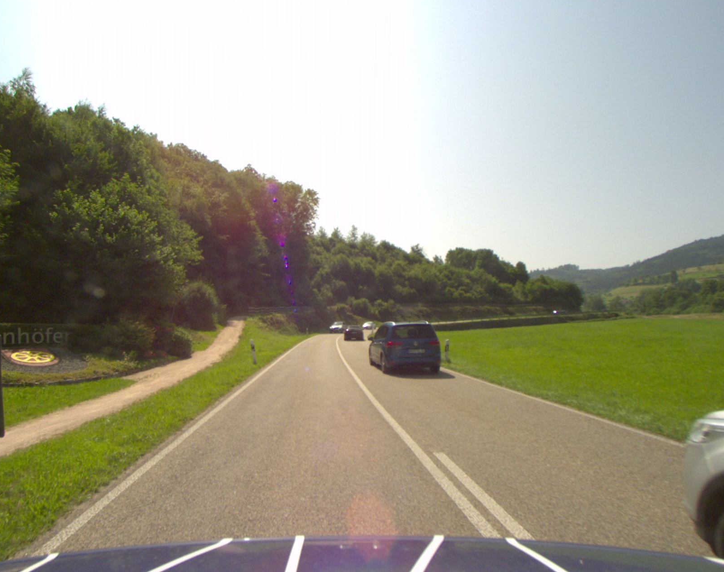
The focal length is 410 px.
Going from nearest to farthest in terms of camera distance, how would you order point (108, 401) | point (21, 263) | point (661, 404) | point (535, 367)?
point (108, 401)
point (661, 404)
point (535, 367)
point (21, 263)

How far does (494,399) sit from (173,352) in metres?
15.0

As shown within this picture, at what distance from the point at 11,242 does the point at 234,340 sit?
45.8ft

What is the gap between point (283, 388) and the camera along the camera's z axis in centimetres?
1081

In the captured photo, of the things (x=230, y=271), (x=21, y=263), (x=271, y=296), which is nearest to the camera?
(x=21, y=263)

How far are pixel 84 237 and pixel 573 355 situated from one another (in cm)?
2628

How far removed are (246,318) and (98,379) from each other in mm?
31274

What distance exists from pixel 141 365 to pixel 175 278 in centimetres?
925

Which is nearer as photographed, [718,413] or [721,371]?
[718,413]

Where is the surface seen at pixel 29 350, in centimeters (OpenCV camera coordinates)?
(-1211, 226, 1310)

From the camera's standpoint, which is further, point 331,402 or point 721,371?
point 721,371

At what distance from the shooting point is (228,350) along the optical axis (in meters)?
22.5

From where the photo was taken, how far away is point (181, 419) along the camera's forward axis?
6.91 meters

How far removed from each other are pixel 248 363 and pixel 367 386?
7060 millimetres

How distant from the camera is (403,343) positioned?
1114cm

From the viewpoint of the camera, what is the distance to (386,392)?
10.1 meters

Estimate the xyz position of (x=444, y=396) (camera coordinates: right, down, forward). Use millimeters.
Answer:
(1766, 2518, 9457)

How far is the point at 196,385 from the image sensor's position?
11.1m

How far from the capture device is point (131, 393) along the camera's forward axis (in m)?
10.6

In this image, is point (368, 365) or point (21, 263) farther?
point (21, 263)

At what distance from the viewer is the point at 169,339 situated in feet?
61.2

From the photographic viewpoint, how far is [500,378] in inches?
506

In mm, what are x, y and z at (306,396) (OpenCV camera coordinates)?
(-1376, 2602, 9367)
